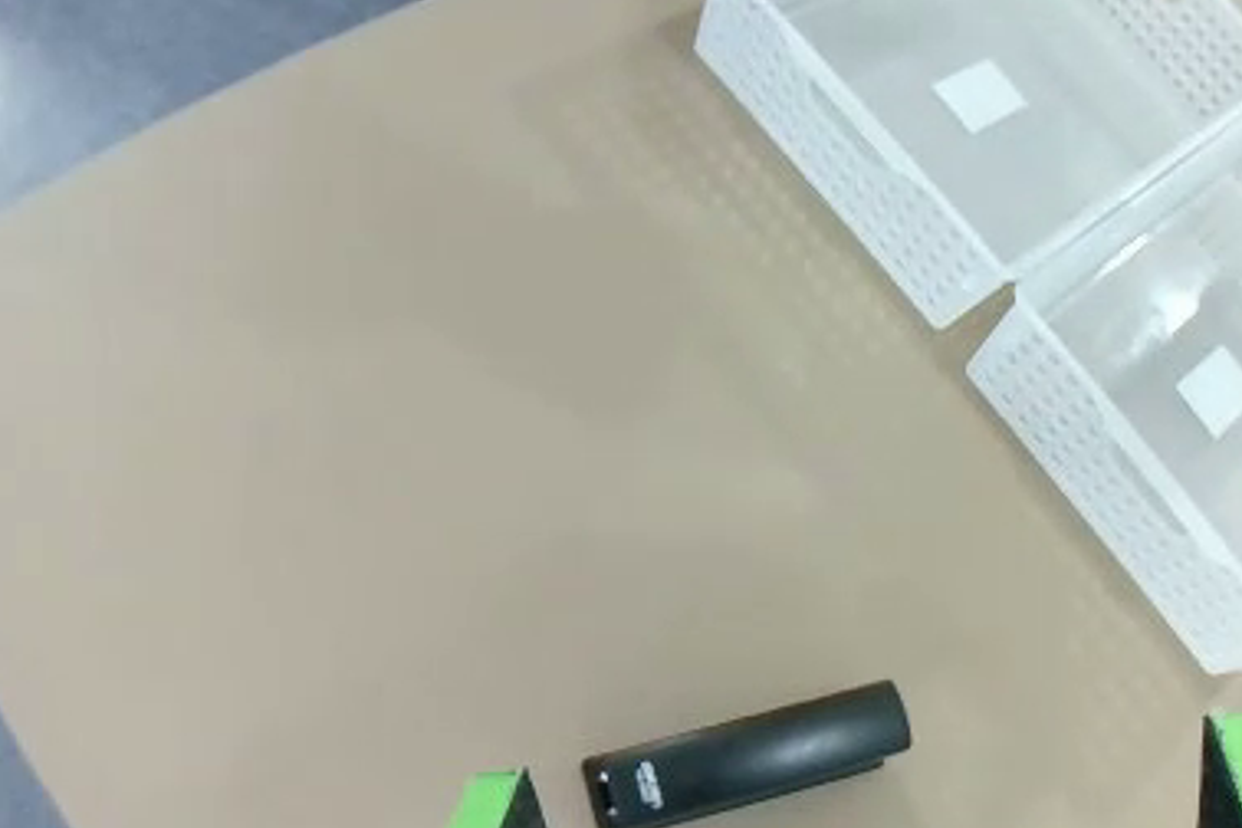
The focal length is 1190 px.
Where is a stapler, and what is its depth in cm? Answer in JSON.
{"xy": [744, 760], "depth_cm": 41.6}
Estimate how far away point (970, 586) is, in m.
0.521
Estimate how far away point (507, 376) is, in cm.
49.0
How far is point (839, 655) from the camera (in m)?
0.488
